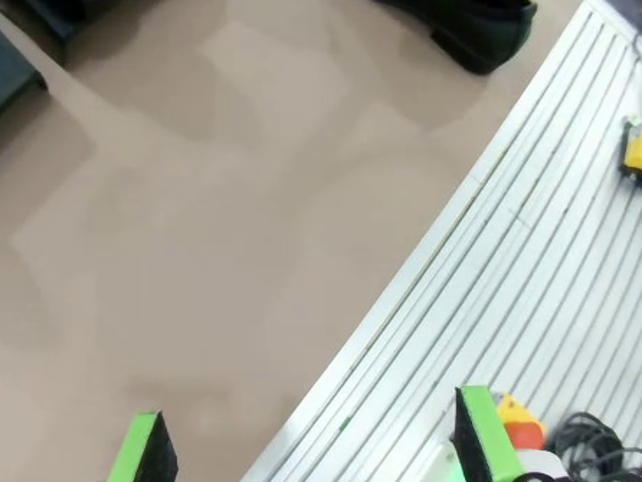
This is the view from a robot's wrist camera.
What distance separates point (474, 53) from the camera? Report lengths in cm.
about 49.4 centimetres
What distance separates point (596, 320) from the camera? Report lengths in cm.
about 65.9 centimetres
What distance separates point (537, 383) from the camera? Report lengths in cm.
about 61.8 centimetres
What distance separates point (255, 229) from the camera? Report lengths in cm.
about 44.0 centimetres
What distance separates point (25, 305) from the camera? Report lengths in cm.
about 38.3 centimetres
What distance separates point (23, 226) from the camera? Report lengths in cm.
about 39.6 centimetres
